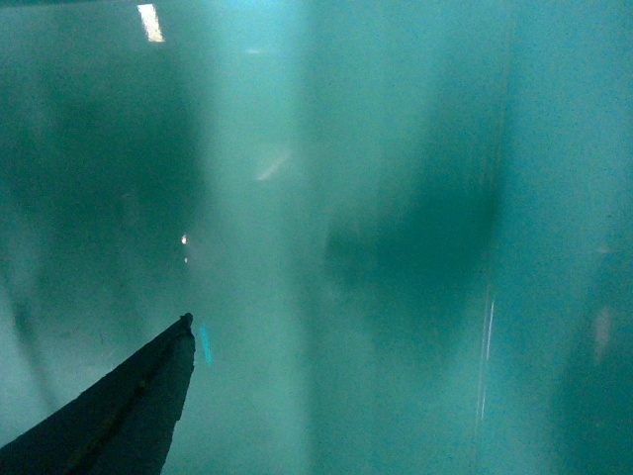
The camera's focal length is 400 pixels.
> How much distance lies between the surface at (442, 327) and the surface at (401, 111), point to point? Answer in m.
0.070 metres.
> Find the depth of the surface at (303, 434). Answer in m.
0.149 metres.
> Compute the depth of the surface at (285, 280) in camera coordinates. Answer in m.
0.128 metres.
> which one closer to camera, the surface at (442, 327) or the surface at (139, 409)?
The surface at (139, 409).
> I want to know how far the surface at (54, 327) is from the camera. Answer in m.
0.135 metres.
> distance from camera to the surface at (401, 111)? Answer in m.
0.115 metres.
